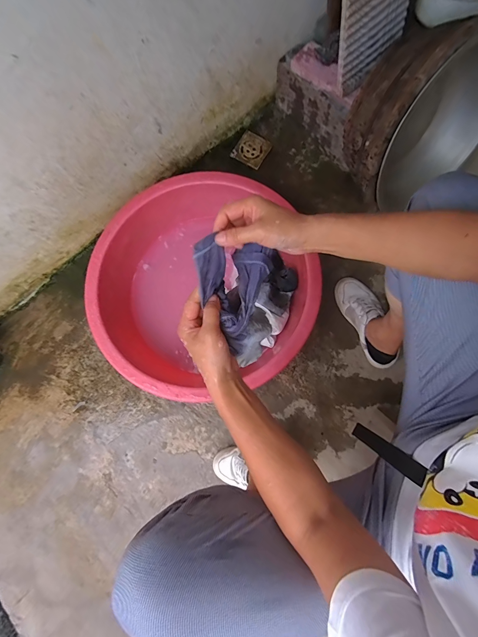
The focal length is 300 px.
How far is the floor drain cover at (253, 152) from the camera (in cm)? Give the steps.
Edge pixels: (260, 136), (243, 163)
True size ≈ 9.5 cm
Apparent size = √((260 − 243)² + (163 − 136)²) = 32 px
Distance from the camera = focal length × true size ÷ apparent size = 300 × 9.5 ÷ 32 = 89.1 cm
